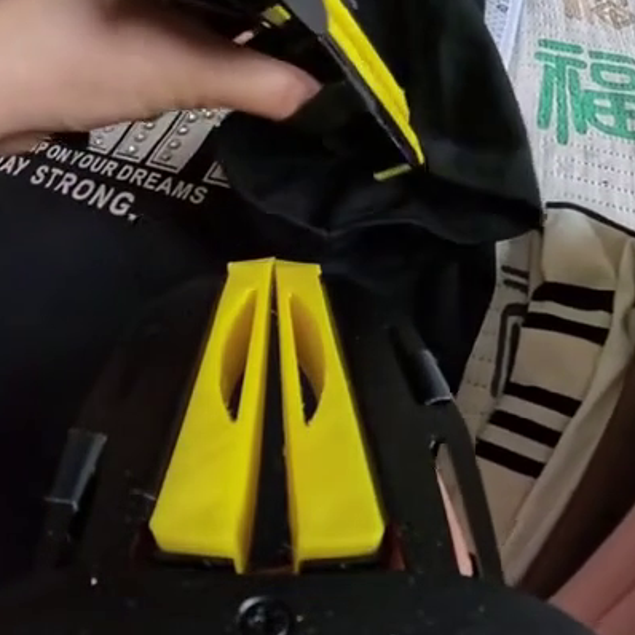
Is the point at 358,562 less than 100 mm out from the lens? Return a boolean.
True
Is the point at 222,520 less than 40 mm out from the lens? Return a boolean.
False
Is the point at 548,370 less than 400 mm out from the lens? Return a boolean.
True
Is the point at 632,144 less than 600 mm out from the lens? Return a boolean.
True
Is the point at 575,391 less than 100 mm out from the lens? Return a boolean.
False
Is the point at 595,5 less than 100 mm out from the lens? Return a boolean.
False
